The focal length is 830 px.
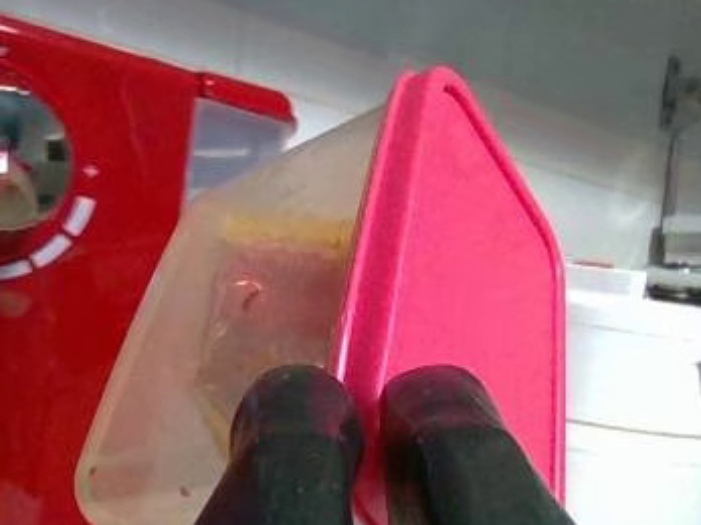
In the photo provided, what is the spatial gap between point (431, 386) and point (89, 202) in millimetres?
206

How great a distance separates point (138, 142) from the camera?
11.39 inches

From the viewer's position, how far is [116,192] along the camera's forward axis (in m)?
0.284

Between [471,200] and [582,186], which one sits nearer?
[471,200]

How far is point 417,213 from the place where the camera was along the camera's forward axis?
5.41 inches

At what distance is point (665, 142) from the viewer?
984 millimetres

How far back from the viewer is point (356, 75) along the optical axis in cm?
68.3

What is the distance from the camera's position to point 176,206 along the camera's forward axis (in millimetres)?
300

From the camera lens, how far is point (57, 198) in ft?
0.863

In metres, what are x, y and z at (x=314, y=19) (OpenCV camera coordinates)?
(-0.030, -0.189, 0.651)

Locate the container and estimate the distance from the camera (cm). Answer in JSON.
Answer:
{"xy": [453, 297], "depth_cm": 14.5}

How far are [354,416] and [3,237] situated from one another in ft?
0.645

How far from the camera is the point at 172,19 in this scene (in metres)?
0.570

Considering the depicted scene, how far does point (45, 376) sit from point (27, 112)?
8.9 cm

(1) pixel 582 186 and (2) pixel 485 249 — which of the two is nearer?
(2) pixel 485 249

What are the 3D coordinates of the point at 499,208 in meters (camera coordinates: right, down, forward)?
(0.030, -0.011, 0.169)

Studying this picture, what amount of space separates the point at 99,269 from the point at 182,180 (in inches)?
1.81

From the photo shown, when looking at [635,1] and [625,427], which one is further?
[635,1]
